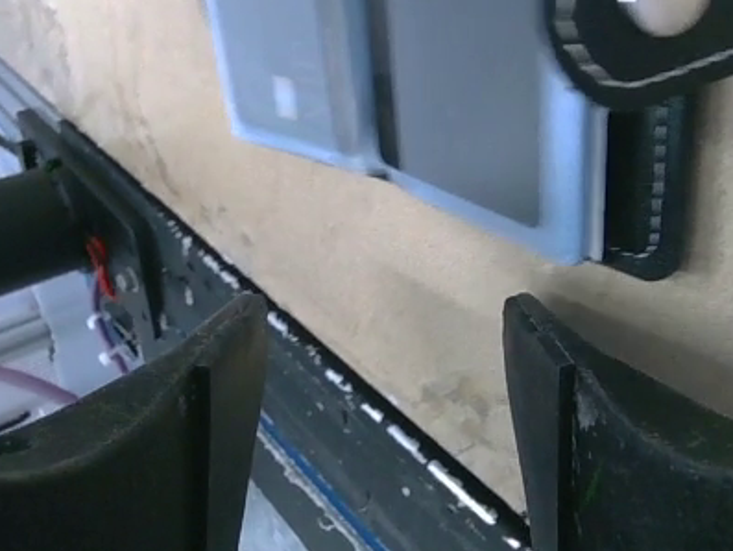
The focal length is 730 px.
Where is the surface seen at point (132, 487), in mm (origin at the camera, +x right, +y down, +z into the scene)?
(-23, 21, 73)

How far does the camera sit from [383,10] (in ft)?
0.467

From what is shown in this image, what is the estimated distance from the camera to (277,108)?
0.187 meters

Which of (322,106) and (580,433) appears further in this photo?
(322,106)

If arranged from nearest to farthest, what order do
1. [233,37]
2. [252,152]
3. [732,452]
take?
[732,452], [233,37], [252,152]

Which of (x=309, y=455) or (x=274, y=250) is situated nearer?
(x=274, y=250)

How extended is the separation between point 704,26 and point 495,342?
105mm

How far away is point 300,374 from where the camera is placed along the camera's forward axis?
0.872ft

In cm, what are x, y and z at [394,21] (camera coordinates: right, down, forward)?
(0.5, -5.0, 14.1)

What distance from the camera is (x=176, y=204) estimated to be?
1.055 feet

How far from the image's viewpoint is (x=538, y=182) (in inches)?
4.81

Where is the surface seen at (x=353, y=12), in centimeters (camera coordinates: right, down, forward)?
(-0.3, -5.5, 15.0)

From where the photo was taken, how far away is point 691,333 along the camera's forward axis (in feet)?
0.407

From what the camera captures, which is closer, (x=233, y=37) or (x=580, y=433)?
(x=580, y=433)

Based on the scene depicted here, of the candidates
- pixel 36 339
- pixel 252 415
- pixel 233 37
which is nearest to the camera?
pixel 252 415

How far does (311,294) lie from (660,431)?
0.563 feet

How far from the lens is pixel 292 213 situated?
232 mm

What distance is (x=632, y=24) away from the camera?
71mm

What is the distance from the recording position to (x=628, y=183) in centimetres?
11.0

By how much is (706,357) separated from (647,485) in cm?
6.6

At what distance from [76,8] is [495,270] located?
0.272m

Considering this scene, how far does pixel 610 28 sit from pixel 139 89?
0.270m

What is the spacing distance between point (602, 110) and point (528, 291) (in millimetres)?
56
